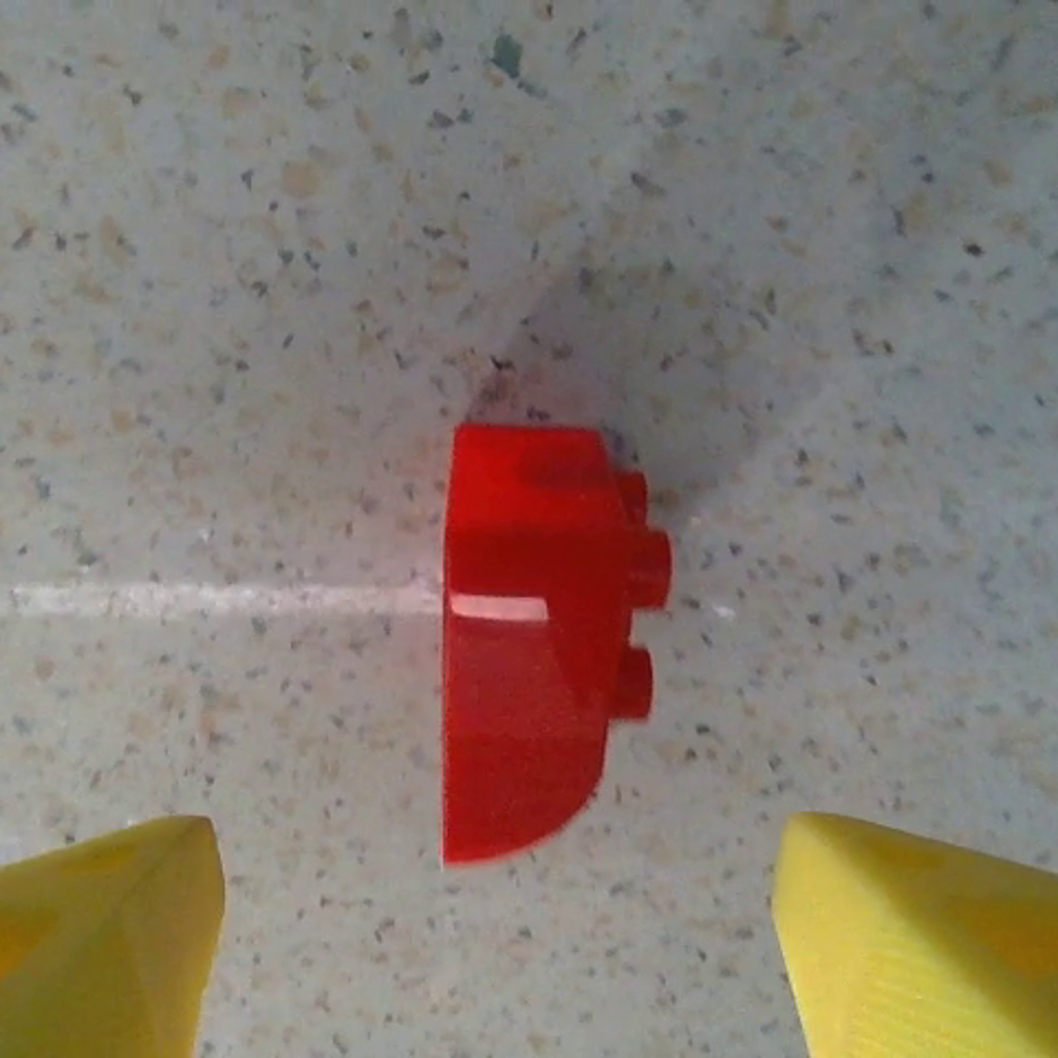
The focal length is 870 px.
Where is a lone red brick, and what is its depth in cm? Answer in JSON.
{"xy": [530, 662], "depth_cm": 9.4}
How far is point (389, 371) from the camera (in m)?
0.111
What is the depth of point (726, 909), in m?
0.158
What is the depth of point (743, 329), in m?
0.108
